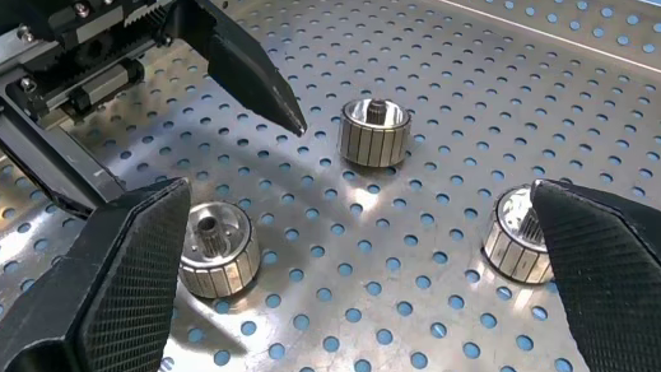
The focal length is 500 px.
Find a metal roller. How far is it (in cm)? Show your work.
Position in the image: (376, 126)
Edges: (371, 166), (377, 99)
Span in the image = √((377 − 371)² + (166 − 99)²) = 67 px
Real span ≈ 3.3 cm
Depth = focal length × real span / span in the image = 500 × 3.3 / 67 = 24.6 cm
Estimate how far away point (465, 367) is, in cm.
18.5
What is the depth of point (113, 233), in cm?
7.3
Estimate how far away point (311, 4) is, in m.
0.374
